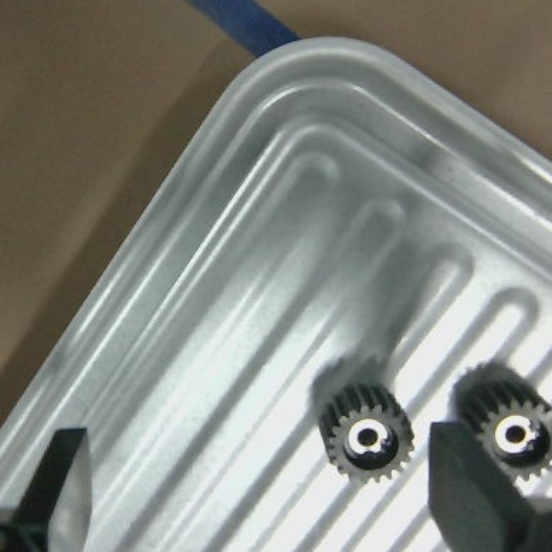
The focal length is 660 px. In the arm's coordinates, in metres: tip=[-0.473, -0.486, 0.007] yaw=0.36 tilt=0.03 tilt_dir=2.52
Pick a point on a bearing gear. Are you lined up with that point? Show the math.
Bearing gear: pixel (366, 434)
Where the gripper would land: (253, 433)
Error right in the picture ≈ 0.027 m
Error up in the picture ≈ 0.001 m
Picture right, in the arm's axes = (cos(yaw), sin(yaw)) = (cos(0.36), sin(0.36)) = (0.936, 0.352)
Picture up, in the arm's axes = (-sin(yaw), cos(yaw)) = (-0.352, 0.936)
Move = error right × picture right + error up × picture up = 0.027 × (0.936, 0.352) + 0.001 × (-0.352, 0.936) = (0.025, 0.010) m
Goal = tip + move = (-0.473, -0.486) + (0.025, 0.010) = (-0.448, -0.476) m
Distance to move = √(0.025² + 0.010²) = 0.027 m
Lined up (within 0.02 m)? 0.027 ≥ 0.02, so no
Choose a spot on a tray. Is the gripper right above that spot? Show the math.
Tray: pixel (219, 205)
Where the gripper would land: (253, 433)
Error right in the picture ≈ -0.008 m
Error up in the picture ≈ 0.059 m
Picture right, in the arm's axes = (cos(yaw), sin(yaw)) = (cos(0.36), sin(0.36)) = (0.936, 0.352)
Picture up, in the arm's axes = (-sin(yaw), cos(yaw)) = (-0.352, 0.936)
Move = error right × picture right + error up × picture up = -0.008 × (0.936, 0.352) + 0.059 × (-0.352, 0.936) = (-0.028, 0.052) m
Goal = tip + move = (-0.473, -0.486) + (-0.028, 0.052) = (-0.501, -0.434) m
Distance to move = √((-0.028)² + 0.052²) = 0.059 m
Lined up (within 0.02 m)? 0.059 ≥ 0.02, so no
